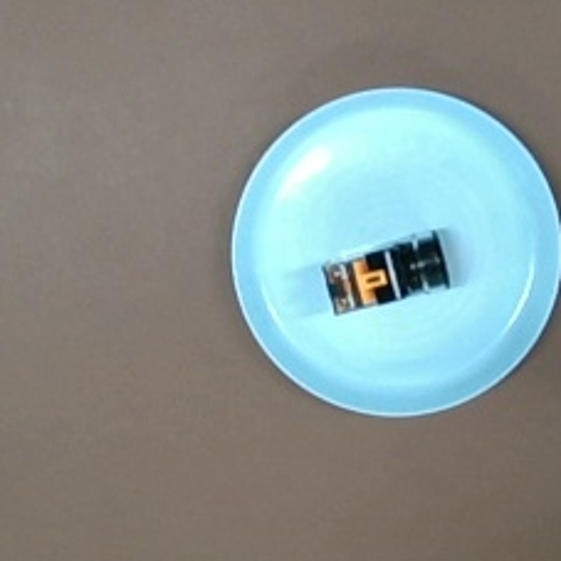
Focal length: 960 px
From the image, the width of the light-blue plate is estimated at 18.5 cm.
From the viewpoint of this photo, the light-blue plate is 54.4 cm away.
